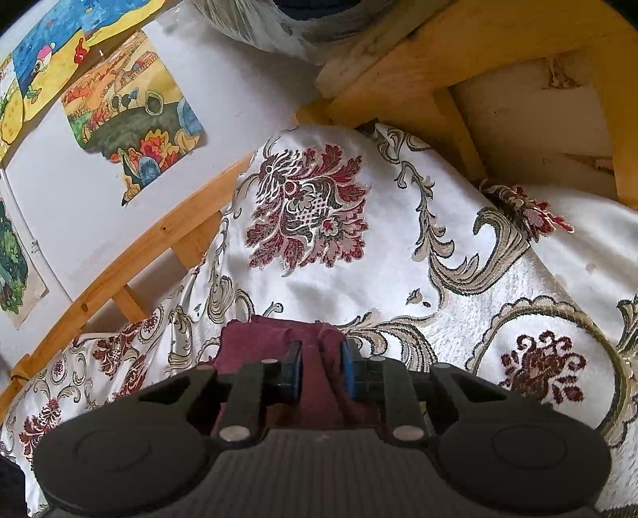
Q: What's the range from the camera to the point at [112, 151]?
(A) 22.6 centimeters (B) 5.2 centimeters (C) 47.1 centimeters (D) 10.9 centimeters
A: C
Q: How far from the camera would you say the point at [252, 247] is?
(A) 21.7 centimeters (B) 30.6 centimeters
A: B
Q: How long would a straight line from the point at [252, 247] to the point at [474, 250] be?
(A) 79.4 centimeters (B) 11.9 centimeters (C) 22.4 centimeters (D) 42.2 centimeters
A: C
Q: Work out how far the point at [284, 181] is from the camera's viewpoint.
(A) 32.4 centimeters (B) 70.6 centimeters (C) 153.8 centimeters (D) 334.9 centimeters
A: A
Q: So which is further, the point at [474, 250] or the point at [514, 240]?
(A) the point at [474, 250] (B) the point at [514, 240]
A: A
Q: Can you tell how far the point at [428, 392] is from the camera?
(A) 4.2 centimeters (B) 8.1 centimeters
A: B
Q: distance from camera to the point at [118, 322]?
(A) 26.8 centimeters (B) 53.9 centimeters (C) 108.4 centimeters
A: B
